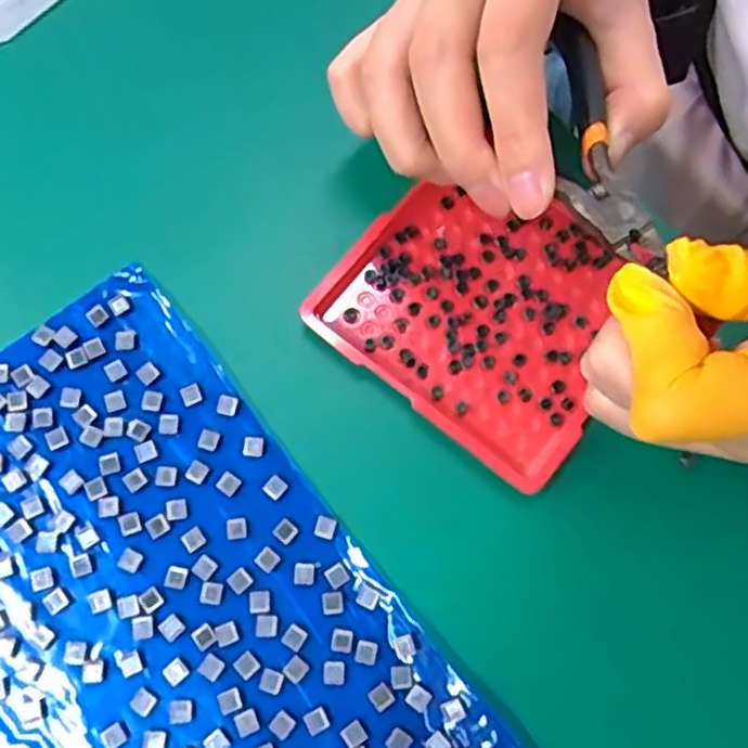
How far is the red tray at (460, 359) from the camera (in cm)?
25.7
